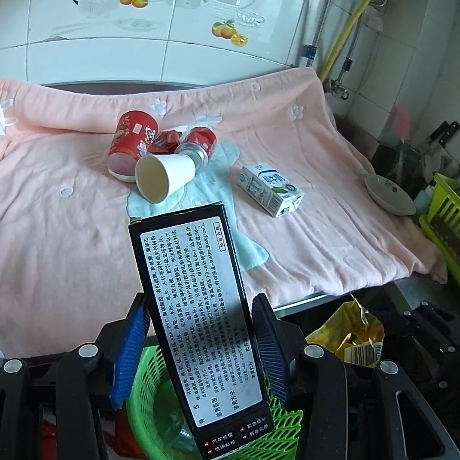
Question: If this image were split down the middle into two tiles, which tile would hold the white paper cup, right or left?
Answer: Left

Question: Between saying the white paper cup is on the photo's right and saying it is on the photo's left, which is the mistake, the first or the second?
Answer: The first

